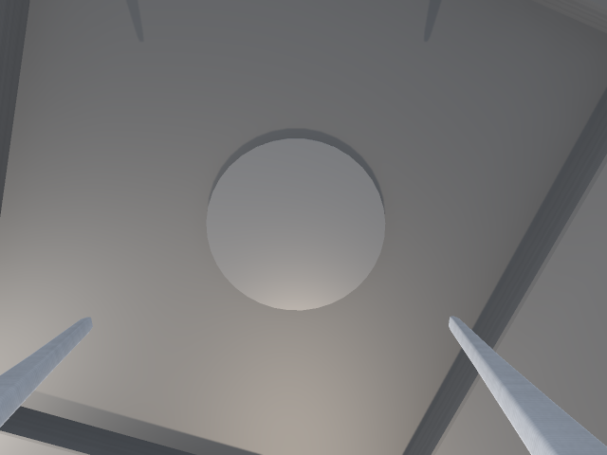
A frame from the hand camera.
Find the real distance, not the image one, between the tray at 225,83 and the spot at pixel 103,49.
0.055m
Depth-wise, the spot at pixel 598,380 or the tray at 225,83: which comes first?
The tray at 225,83
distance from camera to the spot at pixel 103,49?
0.163m
